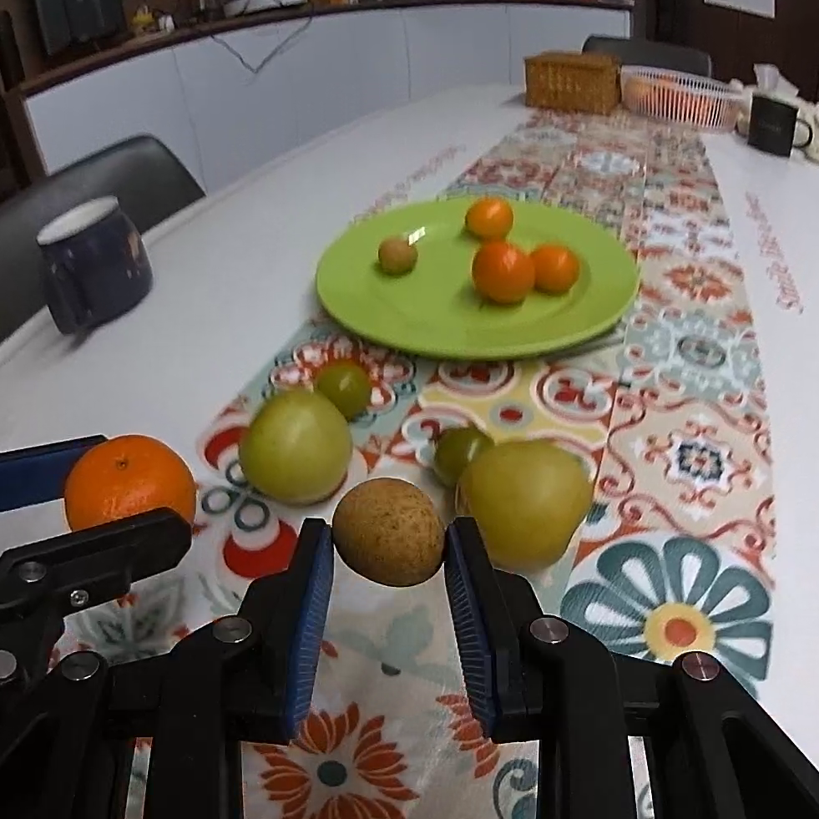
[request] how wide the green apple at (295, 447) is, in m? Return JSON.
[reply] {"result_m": 0.044}
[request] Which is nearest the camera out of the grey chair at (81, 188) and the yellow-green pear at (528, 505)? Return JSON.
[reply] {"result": "yellow-green pear"}
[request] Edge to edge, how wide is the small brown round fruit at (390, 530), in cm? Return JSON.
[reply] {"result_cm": 2.5}
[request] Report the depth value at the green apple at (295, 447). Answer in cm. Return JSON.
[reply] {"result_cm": 19.9}
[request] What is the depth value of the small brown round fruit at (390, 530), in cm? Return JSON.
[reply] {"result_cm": 10.7}
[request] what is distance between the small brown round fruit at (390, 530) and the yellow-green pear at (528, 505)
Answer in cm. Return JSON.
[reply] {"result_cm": 7.4}
